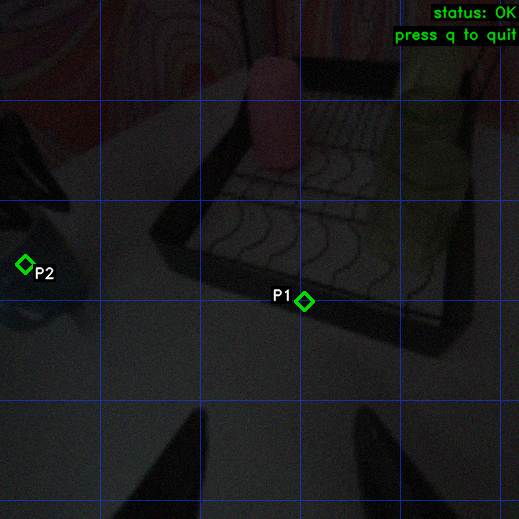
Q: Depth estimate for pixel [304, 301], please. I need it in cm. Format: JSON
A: {"result_cm": 25.0}
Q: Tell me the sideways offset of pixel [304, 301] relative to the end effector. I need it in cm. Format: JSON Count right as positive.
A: {"right_cm": 2.7}
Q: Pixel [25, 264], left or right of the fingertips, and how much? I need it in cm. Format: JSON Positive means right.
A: {"right_cm": -21.8}
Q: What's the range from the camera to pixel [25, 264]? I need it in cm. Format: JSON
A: {"result_cm": 25.6}
